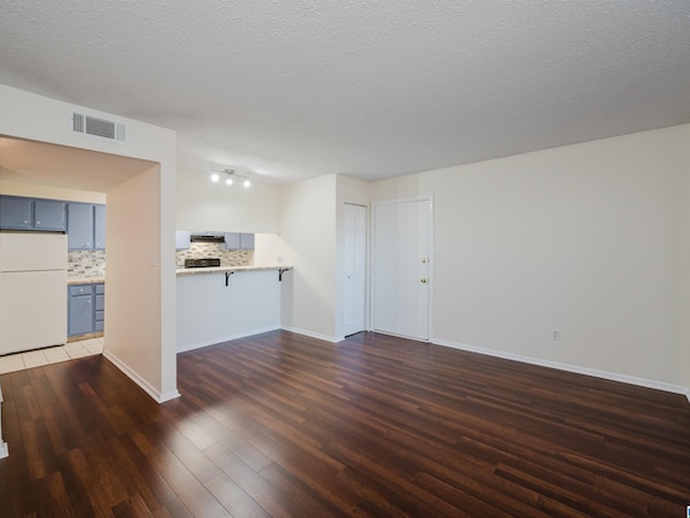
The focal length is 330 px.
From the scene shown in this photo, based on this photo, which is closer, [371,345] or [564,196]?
[564,196]

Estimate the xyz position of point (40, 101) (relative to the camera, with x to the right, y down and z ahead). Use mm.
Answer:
(-2184, -1126, 2230)

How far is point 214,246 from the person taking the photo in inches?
251

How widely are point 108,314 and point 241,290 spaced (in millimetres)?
1707

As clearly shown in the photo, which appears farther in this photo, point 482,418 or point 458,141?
point 458,141

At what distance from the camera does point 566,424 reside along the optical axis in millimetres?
2590

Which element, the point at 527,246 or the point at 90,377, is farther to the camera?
the point at 527,246

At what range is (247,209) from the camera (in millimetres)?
5168

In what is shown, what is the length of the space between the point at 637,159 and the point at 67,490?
5174 millimetres

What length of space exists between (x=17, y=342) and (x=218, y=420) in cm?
356

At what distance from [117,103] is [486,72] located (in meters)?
2.65

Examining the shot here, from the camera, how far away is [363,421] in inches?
101

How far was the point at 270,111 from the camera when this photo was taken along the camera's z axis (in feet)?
8.65

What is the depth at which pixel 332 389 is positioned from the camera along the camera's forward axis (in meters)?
3.15

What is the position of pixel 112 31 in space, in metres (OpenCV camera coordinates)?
(-1.20, -1.17, 1.62)

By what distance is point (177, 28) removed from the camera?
1622 millimetres

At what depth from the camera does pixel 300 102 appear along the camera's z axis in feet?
8.19

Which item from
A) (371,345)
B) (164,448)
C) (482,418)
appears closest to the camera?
(164,448)

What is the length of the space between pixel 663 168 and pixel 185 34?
411 cm

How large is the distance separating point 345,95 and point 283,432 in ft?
8.24

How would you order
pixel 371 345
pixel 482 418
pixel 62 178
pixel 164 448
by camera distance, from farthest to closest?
1. pixel 371 345
2. pixel 62 178
3. pixel 482 418
4. pixel 164 448

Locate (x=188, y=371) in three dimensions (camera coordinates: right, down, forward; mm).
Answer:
(-1743, 1248, 3544)

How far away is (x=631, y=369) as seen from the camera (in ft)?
11.1
